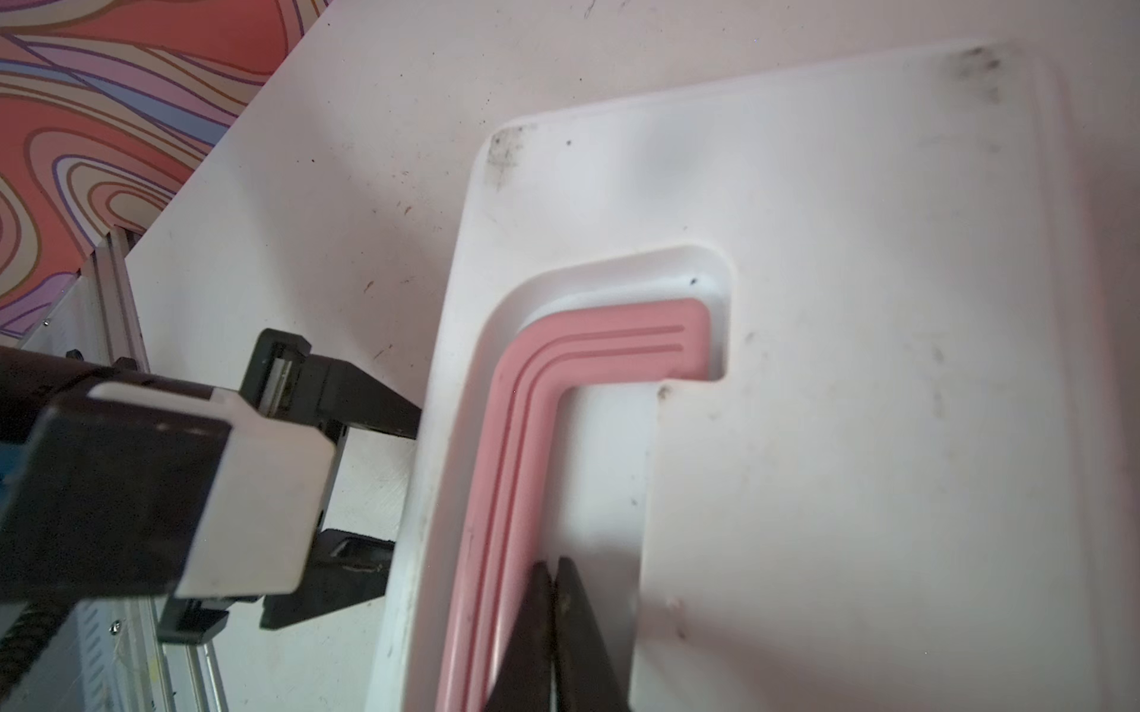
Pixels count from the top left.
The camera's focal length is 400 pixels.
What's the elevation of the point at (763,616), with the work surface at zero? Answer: 123 millimetres.
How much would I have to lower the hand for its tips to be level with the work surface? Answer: 119 millimetres.
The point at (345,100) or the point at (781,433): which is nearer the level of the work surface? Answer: The point at (345,100).
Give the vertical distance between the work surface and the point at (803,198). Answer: 124 millimetres.
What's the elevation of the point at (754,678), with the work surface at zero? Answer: 123 millimetres.
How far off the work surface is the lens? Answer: 217 millimetres.
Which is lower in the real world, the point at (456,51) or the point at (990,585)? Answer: The point at (456,51).
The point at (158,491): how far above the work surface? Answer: 172 millimetres.
